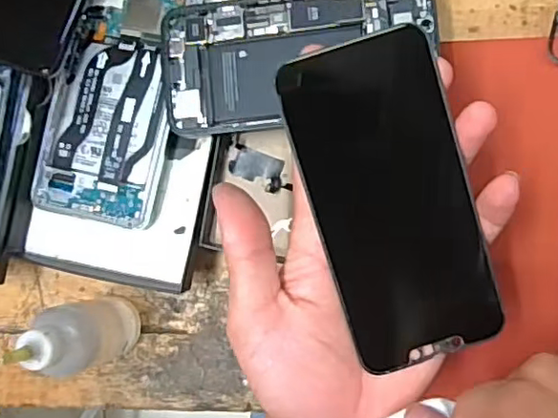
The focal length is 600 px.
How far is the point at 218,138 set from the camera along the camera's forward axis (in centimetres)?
32.8

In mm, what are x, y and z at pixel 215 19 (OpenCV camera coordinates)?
(-34, -102, 325)

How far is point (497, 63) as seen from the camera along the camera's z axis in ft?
1.08

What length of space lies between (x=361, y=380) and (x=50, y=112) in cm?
23.3

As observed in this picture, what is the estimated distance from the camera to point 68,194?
0.35m

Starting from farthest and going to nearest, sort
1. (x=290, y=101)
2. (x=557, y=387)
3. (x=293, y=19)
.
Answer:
1. (x=293, y=19)
2. (x=290, y=101)
3. (x=557, y=387)

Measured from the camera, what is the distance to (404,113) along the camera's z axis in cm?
25.0

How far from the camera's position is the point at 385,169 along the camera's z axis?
0.25 meters

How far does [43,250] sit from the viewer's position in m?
0.36

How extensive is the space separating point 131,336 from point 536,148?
0.25 metres

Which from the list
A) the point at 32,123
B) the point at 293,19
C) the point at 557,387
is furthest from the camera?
the point at 32,123

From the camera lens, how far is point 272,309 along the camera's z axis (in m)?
0.26

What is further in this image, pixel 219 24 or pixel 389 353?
pixel 219 24

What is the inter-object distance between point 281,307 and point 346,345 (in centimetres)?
3.4

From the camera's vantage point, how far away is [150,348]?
364mm

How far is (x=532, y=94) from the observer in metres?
0.32

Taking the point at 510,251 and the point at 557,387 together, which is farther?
the point at 510,251

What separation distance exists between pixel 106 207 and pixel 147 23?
0.11 m

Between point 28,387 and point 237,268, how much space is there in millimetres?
199

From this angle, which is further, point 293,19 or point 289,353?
point 293,19

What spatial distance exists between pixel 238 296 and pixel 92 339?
9.8 centimetres

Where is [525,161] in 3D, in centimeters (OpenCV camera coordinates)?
(13.6, -2.6, 32.2)

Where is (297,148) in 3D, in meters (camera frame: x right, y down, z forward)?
(0.008, -0.026, 0.254)
